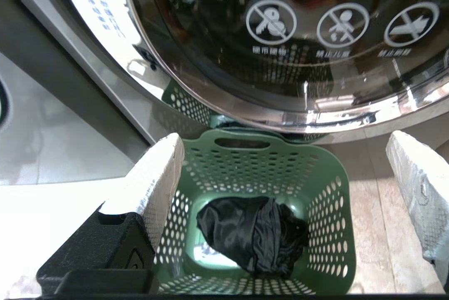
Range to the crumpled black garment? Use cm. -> 62.1
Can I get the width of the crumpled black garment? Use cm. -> 17.7
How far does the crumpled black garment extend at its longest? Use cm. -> 25.4
